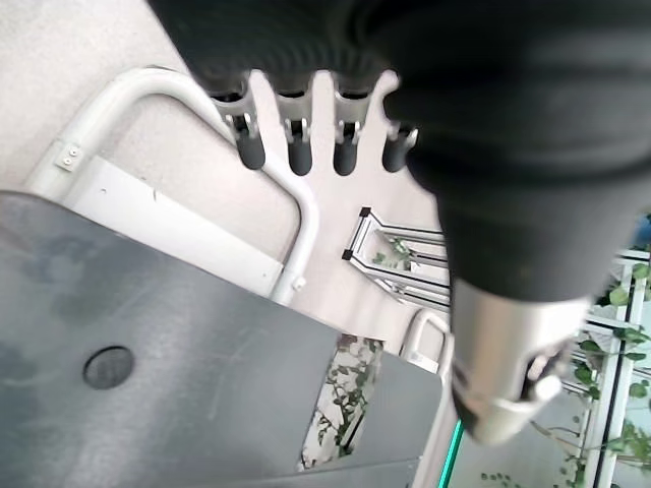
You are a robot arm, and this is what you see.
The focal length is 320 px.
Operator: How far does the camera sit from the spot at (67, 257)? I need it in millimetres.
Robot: 175 mm
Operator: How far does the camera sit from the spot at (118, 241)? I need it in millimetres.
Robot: 193 mm
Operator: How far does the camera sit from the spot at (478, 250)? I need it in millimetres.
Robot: 60 mm
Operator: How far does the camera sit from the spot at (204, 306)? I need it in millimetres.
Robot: 239 mm
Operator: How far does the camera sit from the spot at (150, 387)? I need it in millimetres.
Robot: 214 mm
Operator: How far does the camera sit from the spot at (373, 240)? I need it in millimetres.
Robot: 1316 mm
